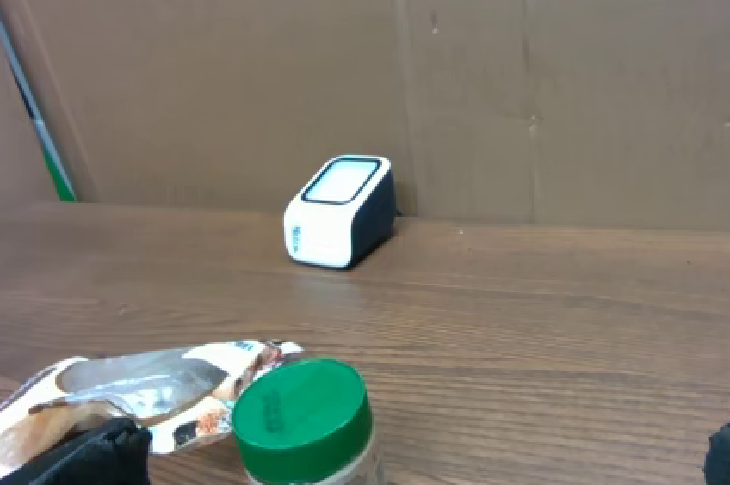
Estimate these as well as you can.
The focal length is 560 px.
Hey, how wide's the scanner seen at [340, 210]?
12.9 cm.

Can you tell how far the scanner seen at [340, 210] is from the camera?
58.0 cm.

